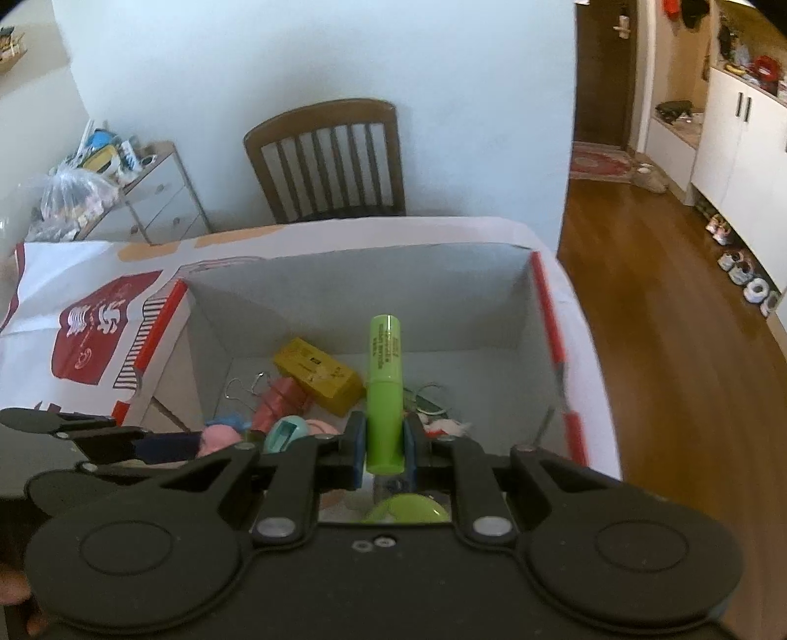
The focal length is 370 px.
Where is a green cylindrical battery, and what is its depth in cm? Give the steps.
Pixel: (383, 390)
Opposite edges: (366, 395), (403, 395)
Span in the image = 403 - 366 = 37 px
True span ≈ 1.4 cm
Depth = focal length × true span / span in the image = 370 × 1.4 / 37 = 14.0 cm
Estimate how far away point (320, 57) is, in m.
0.795
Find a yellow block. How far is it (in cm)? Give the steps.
Pixel: (334, 385)
Opposite edges: (307, 390), (333, 358)
Span in the image = √((333 - 307)² + (390 - 358)²) = 41 px
True span ≈ 3.3 cm
Depth = focal length × true span / span in the image = 370 × 3.3 / 41 = 29.8 cm
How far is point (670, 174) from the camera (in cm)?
174.1
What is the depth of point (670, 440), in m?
0.907
